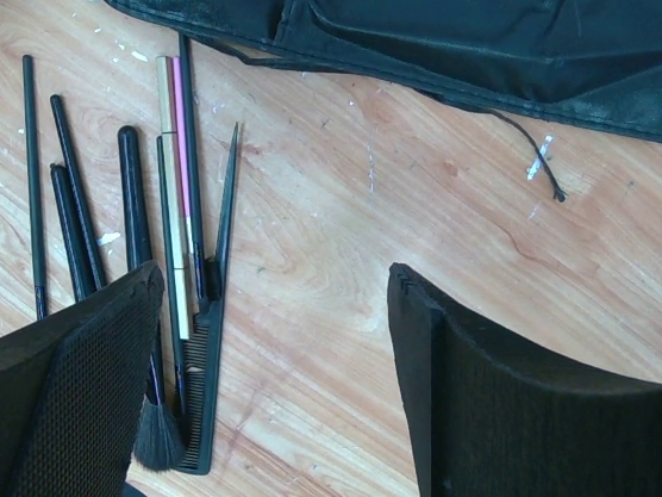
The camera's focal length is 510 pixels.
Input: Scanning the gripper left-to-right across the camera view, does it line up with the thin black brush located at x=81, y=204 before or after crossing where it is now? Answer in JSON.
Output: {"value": "before"}
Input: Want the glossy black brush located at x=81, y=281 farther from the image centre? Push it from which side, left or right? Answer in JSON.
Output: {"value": "right"}
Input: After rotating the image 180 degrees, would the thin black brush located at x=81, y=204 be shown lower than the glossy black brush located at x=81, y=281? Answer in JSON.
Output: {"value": "yes"}
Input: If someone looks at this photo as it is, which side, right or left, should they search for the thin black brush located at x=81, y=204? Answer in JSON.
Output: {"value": "left"}
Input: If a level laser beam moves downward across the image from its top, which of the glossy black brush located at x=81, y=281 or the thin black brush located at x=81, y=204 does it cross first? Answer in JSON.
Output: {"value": "the thin black brush"}
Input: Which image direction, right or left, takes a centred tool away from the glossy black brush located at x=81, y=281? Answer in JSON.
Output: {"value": "right"}
